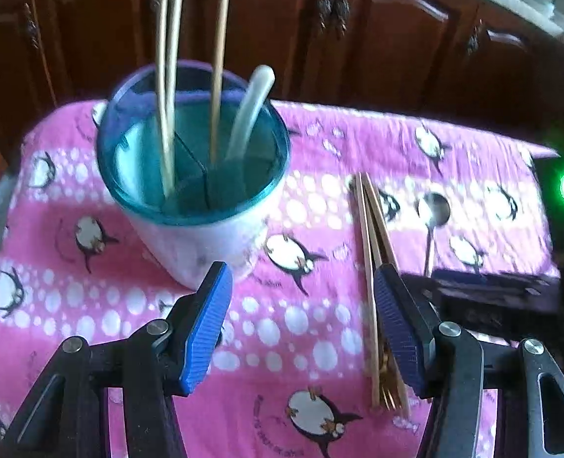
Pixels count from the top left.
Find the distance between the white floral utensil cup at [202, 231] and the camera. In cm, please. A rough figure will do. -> 15 cm
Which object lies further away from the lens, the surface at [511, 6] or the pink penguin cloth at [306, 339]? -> the surface at [511, 6]
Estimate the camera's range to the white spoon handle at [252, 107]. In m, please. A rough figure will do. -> 0.19 m
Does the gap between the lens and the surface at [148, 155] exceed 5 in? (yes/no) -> yes
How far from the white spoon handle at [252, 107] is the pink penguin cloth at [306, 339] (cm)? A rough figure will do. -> 18 cm
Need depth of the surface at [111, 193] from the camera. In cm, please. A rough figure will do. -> 15 cm
